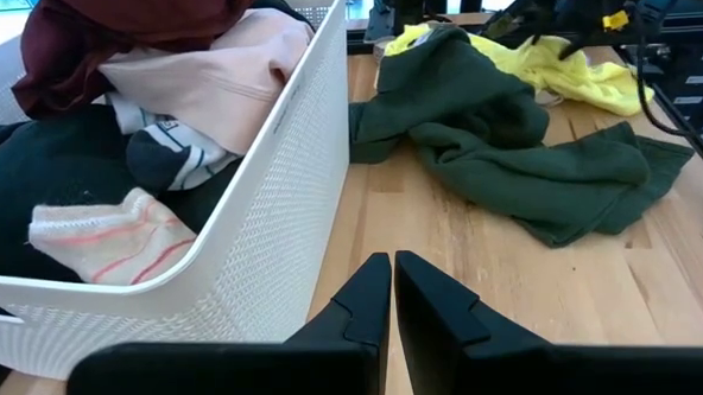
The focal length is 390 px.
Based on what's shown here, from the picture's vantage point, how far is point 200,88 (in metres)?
0.250

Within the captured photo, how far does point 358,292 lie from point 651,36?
1.814 feet

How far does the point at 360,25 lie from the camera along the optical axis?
846 millimetres

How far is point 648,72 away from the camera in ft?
2.064

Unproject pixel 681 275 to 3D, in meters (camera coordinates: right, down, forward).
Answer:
(0.311, 0.074, 0.357)

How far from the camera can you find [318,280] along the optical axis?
39.6 centimetres

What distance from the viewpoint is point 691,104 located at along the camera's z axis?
0.736m

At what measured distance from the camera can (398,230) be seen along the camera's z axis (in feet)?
1.427

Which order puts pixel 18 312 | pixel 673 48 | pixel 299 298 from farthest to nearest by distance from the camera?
pixel 673 48, pixel 299 298, pixel 18 312

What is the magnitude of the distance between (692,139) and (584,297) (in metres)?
0.313

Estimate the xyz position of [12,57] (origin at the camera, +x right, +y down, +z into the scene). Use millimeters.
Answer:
(-325, -134, 368)

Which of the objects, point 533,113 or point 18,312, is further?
point 533,113

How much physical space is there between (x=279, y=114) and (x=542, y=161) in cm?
31.1

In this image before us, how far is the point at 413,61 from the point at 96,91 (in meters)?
0.329

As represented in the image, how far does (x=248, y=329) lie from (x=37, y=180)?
0.546ft

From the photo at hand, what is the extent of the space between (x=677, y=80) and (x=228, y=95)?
2.753 ft

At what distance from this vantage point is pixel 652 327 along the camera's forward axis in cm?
32.6

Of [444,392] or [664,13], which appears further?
[664,13]

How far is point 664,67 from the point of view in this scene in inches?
27.56

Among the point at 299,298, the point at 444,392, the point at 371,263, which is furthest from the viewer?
the point at 299,298

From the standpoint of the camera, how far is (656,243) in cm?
38.5

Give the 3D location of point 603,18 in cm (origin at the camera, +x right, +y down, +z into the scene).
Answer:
(28.6, -20.3, 43.7)
